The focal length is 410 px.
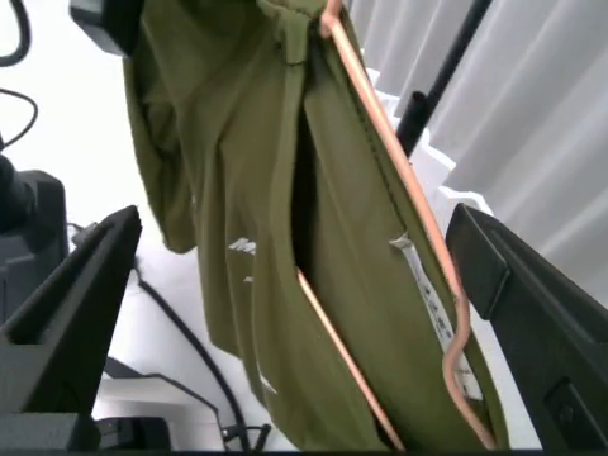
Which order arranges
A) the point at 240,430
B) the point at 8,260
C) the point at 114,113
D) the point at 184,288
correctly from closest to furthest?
the point at 8,260
the point at 240,430
the point at 184,288
the point at 114,113

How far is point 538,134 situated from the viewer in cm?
124.5

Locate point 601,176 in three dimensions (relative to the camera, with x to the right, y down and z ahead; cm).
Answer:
(75.0, -13.0, 110.5)

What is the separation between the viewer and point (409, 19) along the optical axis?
5.076 feet

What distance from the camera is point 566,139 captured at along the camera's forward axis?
3.818 feet

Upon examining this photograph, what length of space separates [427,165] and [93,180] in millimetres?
1239

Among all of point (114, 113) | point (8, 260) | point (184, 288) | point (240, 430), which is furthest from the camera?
point (114, 113)

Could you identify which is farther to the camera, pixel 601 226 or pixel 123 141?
pixel 123 141

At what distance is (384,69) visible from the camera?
5.768ft

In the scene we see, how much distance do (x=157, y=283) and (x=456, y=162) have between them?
3.559ft

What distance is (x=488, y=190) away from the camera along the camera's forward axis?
1.484 meters

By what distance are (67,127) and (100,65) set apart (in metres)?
0.387

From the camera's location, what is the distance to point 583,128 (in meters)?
1.112

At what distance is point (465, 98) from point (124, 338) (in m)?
1.339

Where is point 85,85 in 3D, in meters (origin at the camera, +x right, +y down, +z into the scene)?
(-0.914, -0.598, 1.625)

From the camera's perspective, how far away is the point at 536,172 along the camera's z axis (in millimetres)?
1277

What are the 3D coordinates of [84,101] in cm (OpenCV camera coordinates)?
(-89.1, -51.3, 157.6)

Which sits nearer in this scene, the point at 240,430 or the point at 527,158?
the point at 240,430

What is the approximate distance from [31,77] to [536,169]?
1.909 metres

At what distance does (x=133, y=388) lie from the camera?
823 mm

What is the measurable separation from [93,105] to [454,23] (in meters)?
1.363

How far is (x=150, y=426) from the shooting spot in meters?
0.806

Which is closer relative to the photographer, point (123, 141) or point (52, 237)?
point (52, 237)
